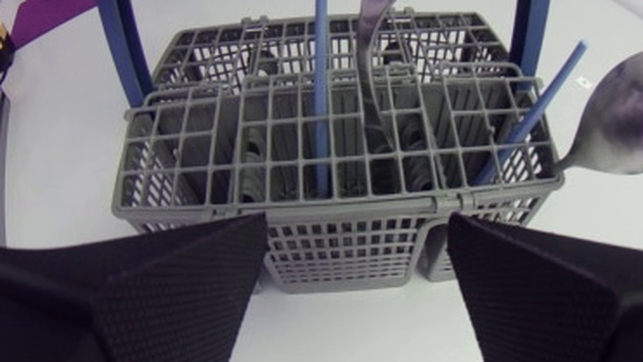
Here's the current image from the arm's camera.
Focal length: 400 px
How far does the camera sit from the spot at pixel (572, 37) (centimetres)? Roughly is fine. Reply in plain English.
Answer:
The distance between the lens and the spot at pixel (572, 37) is 41 cm.
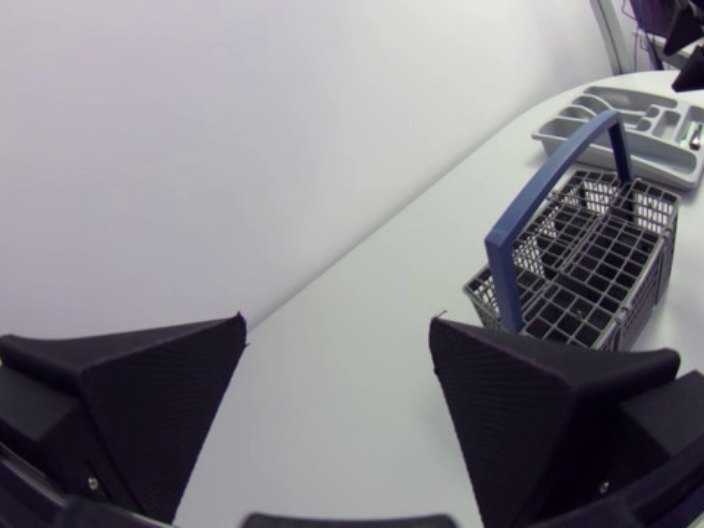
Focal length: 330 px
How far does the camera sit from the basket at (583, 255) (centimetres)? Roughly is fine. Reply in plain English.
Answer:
The distance between the lens and the basket at (583, 255) is 24 cm.
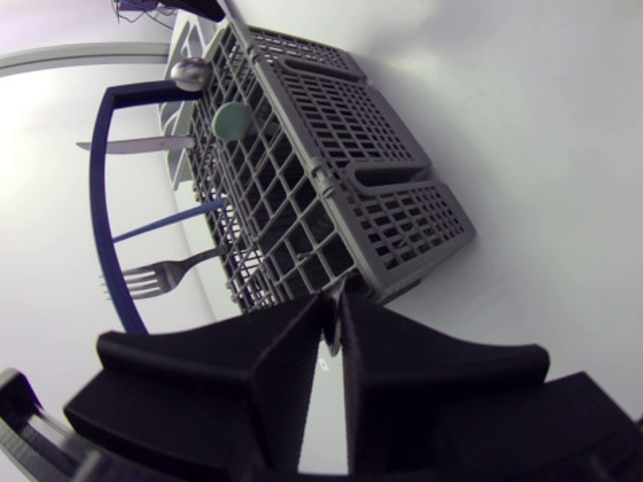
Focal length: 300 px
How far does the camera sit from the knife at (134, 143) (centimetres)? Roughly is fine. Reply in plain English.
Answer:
The distance between the lens and the knife at (134, 143) is 22 cm.
